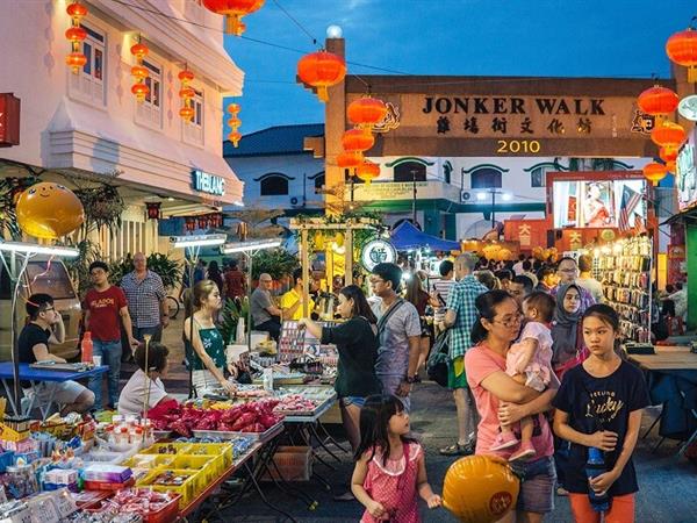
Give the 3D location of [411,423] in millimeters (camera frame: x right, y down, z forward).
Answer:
(797, 2041, 10961)

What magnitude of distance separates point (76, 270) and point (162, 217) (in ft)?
39.5

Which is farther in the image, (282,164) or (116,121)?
(282,164)

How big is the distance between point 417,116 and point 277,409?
49.1 ft

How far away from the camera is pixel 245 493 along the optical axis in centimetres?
740

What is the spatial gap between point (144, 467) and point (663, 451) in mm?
6084

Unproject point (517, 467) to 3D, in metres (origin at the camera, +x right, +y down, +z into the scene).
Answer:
(0.92, 1.12, 4.74)

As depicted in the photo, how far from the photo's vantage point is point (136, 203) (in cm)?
2453

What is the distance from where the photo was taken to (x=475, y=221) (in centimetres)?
5319

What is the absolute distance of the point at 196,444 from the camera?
19.4 ft

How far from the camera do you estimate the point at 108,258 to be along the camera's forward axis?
21047 mm

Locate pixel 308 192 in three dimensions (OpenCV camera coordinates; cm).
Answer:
(-261, -450, 5672)

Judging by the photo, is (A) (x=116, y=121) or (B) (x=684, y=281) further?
(B) (x=684, y=281)

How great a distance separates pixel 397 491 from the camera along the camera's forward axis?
15.9 ft

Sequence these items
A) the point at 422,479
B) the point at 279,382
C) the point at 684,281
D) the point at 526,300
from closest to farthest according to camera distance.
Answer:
the point at 422,479
the point at 526,300
the point at 279,382
the point at 684,281

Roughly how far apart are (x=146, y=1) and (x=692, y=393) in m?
15.8

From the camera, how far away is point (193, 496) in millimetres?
5090

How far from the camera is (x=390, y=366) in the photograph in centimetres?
775

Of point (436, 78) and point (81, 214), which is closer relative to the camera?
point (81, 214)

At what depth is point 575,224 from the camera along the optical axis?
22.5 m

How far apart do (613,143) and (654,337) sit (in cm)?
855

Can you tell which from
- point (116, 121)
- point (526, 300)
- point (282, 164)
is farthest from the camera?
point (282, 164)

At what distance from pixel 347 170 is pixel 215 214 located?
610 cm
